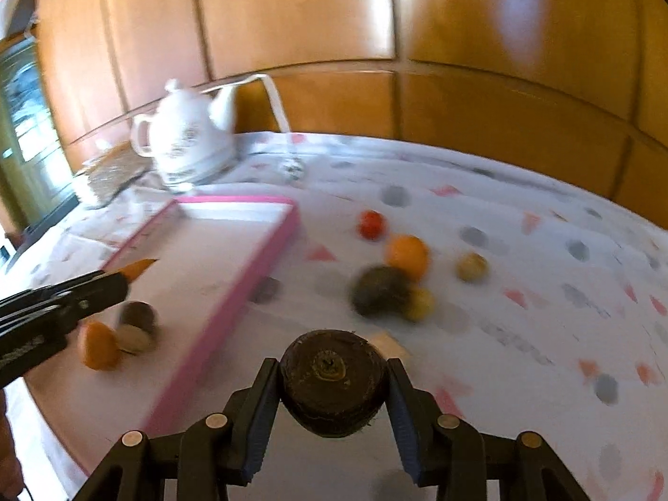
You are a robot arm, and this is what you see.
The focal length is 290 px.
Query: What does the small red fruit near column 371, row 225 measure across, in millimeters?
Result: Something like 28 mm.
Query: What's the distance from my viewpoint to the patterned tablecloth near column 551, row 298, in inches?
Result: It's about 8.4 in away.
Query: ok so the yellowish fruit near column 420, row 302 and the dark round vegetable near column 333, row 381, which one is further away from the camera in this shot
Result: It would be the yellowish fruit.
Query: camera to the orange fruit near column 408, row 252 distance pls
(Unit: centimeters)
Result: About 22.4 cm from the camera.
